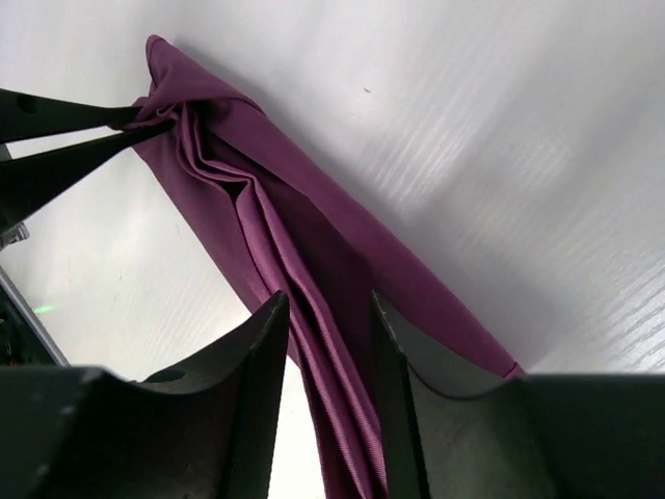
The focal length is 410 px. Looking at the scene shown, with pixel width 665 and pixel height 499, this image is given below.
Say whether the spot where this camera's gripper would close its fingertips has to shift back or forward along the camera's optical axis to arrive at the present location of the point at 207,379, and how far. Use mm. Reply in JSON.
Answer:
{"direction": "back", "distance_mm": 81}

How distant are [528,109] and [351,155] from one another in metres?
0.076

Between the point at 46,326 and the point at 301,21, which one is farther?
the point at 46,326

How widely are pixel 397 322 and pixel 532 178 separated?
3.36 inches

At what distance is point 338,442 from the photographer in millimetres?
174

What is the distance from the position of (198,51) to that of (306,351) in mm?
175

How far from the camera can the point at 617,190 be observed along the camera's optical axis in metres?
0.139

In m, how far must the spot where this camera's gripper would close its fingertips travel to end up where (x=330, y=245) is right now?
0.040

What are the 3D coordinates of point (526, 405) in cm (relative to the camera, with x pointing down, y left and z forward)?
(1.4, -1.7, 3.6)

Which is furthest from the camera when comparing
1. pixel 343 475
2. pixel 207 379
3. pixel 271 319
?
pixel 343 475

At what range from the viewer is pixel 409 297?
0.170 metres

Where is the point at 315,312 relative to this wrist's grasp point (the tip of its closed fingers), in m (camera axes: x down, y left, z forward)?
(0.009, 0.005, 0.024)

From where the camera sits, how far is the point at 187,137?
206mm

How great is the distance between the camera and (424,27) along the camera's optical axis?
0.162 m

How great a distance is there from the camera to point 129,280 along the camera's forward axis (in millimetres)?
305

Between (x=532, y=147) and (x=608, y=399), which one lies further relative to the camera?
(x=532, y=147)

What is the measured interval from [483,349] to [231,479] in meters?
0.117

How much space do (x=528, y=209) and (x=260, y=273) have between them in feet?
0.393

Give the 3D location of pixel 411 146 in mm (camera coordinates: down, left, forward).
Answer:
(-44, -33, 174)

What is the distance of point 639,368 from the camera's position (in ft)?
0.478

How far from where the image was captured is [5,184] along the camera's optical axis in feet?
0.474

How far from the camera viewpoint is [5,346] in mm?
405

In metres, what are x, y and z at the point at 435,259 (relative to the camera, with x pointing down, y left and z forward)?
(0.005, -0.044, 0.178)

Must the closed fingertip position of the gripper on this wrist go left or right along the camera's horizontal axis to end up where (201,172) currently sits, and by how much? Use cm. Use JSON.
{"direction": "left", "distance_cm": 6.4}

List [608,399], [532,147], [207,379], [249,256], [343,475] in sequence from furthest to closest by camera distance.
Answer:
[249,256], [343,475], [532,147], [207,379], [608,399]

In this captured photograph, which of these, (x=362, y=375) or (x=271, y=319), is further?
(x=362, y=375)

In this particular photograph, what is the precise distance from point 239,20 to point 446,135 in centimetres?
12.6
